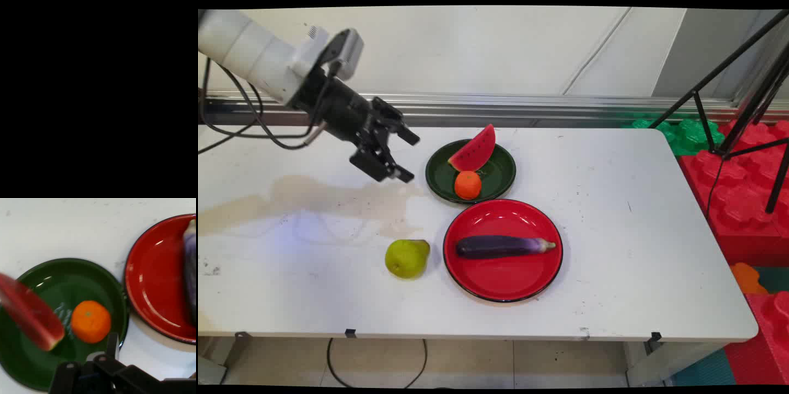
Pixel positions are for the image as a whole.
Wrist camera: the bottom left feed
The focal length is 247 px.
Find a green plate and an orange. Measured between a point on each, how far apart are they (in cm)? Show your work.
Green plate: at (57, 283), depth: about 45.7 cm
Orange: at (90, 321), depth: about 37.9 cm
Gap across the image: about 9.6 cm
Depth gap = 45.7 - 37.9 = 7.8 cm
Distance = sqrt(gap across the image^2 + depth gap^2) = sqrt(9.6^2 + 7.8^2) = 12.4 cm
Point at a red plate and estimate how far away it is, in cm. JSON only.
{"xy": [159, 279], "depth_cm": 44.6}
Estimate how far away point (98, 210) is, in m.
0.53
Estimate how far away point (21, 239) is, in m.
0.51
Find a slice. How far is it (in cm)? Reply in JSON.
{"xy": [30, 312], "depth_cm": 36.8}
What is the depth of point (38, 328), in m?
0.36
